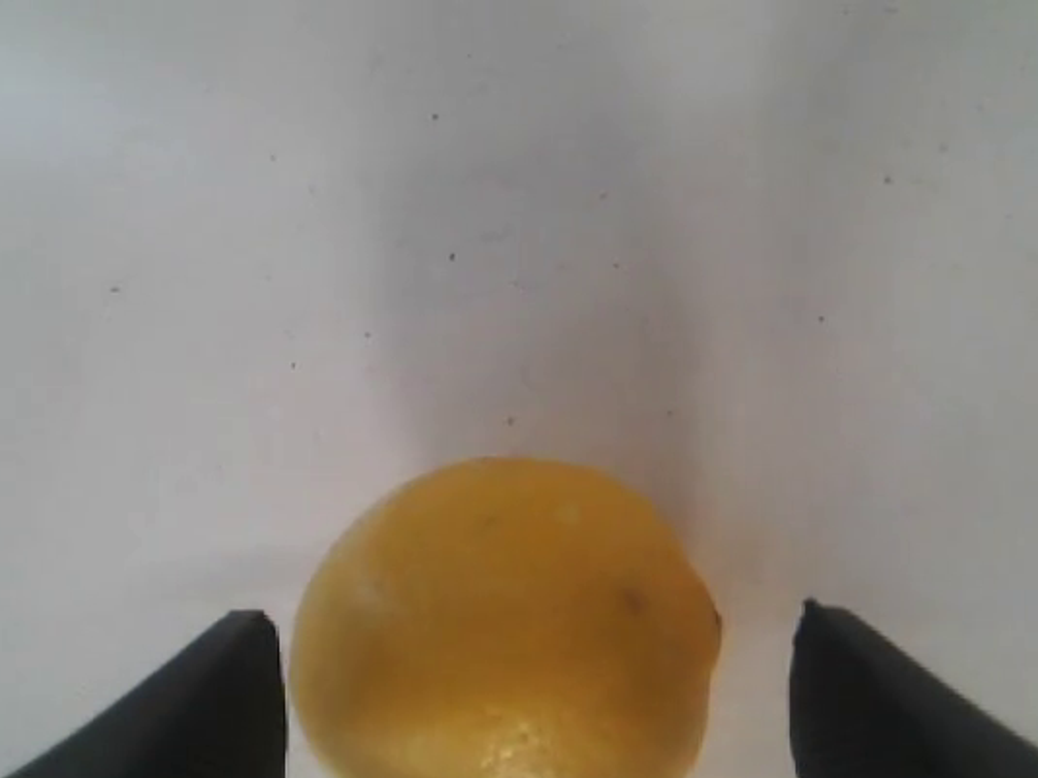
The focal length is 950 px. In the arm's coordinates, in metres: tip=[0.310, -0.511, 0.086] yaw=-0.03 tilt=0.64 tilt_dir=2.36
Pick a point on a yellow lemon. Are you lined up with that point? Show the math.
Yellow lemon: at (507, 662)
Going straight down, the gripper lands at: (537, 677)
Offset right in the image ≈ -0.001 m
Offset up in the image ≈ 0.003 m
Image right, in the arm's axes = (cos(yaw), sin(yaw)) = (cos(-0.03), sin(-0.03)) = (1.000, -0.030)
Image up, in the arm's axes = (-sin(yaw), cos(yaw)) = (0.030, 1.000)
Move = offset right × image right + offset up × image up = -0.001 × (1.000, -0.030) + 0.003 × (0.030, 1.000) = (-0.001, 0.003) m
Target = tip + move = (0.310, -0.511) + (-0.001, 0.003) = (0.309, -0.508) m
Length of the move = √((-0.001)² + 0.003²) = 0.003 m
Lined up (within 0.02 m)? 0.003 < 0.02, so yes
